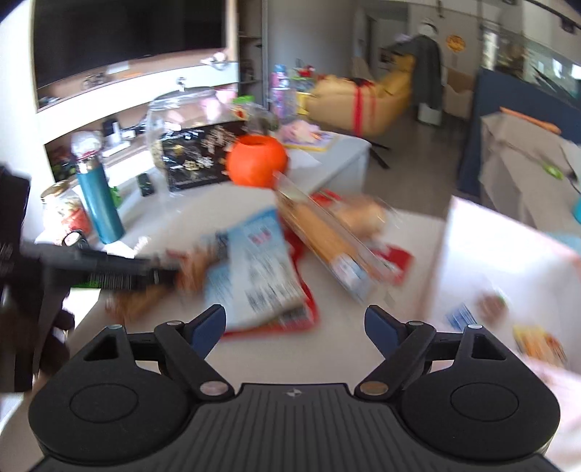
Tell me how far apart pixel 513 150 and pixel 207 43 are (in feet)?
7.556

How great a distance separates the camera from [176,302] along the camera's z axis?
0.773 ft

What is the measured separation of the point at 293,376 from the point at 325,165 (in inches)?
28.46

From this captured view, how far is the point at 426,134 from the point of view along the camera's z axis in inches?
109.25

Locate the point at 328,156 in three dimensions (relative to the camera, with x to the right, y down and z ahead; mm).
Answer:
(111, -296, 870)

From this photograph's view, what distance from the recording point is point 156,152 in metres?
0.658

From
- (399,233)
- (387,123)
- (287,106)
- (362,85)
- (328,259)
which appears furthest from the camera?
(287,106)

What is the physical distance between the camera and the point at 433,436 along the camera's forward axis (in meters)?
0.037

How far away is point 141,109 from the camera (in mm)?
1612

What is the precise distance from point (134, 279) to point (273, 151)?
47.7 cm

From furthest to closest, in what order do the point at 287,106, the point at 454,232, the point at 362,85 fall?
the point at 287,106, the point at 362,85, the point at 454,232

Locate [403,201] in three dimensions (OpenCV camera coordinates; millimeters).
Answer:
(626, -249, 1455)

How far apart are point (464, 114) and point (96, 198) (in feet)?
9.783

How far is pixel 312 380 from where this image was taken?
18.1 centimetres

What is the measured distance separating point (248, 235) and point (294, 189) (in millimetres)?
78

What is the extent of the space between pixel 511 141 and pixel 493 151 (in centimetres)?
13.6

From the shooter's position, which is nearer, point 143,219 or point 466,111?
point 143,219

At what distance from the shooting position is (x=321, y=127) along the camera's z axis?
1744mm

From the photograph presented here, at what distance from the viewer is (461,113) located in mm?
2157

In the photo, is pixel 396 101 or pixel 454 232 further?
pixel 396 101

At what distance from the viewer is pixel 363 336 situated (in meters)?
0.211

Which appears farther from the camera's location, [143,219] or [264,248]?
[143,219]

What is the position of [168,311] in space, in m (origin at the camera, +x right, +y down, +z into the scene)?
(-0.118, 0.062, 0.228)
